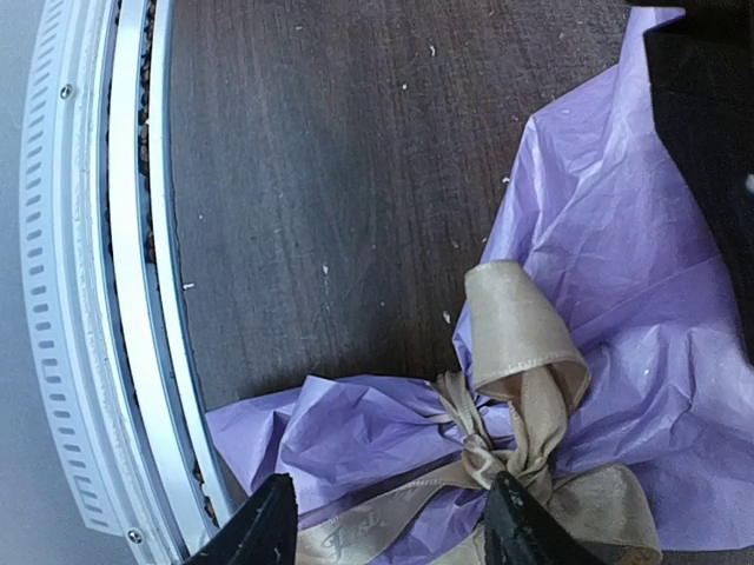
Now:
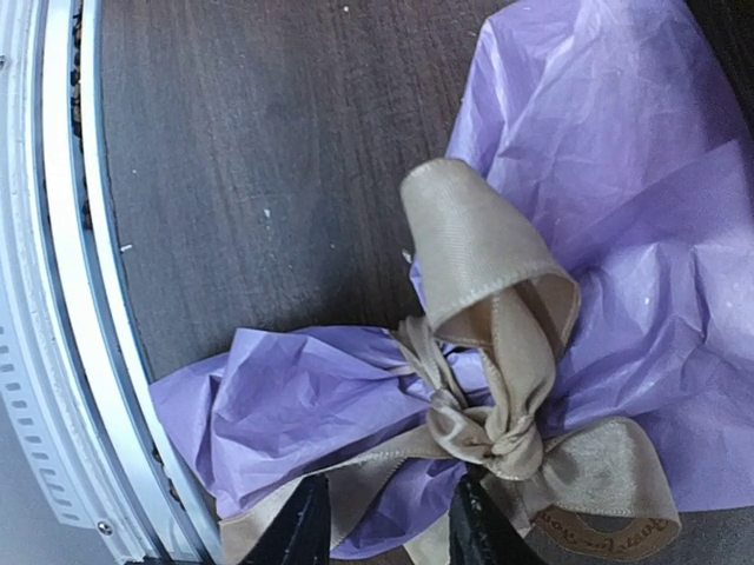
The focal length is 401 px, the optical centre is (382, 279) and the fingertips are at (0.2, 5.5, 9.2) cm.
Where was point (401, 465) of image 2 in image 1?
[435, 493]
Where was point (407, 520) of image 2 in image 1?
[434, 542]
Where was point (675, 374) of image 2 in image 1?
[665, 433]
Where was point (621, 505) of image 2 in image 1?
[613, 535]
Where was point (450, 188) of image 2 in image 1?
[504, 286]
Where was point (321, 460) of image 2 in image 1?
[370, 488]
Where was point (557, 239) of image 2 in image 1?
[576, 317]
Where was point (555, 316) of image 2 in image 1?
[571, 384]
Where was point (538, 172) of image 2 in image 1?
[565, 264]
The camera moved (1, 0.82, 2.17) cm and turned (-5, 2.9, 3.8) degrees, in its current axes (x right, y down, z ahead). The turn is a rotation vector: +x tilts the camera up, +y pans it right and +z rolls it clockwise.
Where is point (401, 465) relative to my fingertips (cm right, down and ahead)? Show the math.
Match in image 1: (435, 493)
Lens distortion: too large to triangulate
Depth by eye ≈ 10.2 cm
Right of the camera ≈ 0.5 cm
Down from the camera ≈ 5.1 cm
From the fingertips = (right, down, depth) - fingertips = (0.5, 5.1, 10.2) - (0.2, 5.5, 9.2) = (0.3, -0.4, 1.0) cm
Between the fingers? maybe
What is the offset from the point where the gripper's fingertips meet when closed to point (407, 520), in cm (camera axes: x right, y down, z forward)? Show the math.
Match in image 1: (434, 542)
Lens distortion: too large to triangulate
Depth by eye ≈ 10.6 cm
Right of the camera ≈ 0.7 cm
Down from the camera ≈ 7.3 cm
From the fingertips = (right, down, depth) - fingertips = (0.7, 7.3, 10.6) - (0.2, 5.5, 9.2) = (0.5, 1.8, 1.4) cm
Between the fingers? no
